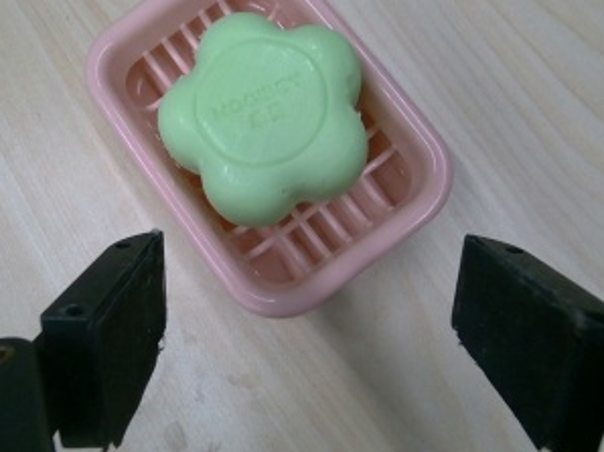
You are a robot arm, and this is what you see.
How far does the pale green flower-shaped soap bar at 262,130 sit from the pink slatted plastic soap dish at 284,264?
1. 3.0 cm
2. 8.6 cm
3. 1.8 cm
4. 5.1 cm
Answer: 4
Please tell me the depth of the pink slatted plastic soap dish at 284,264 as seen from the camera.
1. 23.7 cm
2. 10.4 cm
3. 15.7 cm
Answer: 3
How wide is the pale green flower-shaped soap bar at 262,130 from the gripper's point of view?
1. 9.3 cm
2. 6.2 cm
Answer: 2
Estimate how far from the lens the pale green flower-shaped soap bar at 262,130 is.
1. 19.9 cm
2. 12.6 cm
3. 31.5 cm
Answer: 2
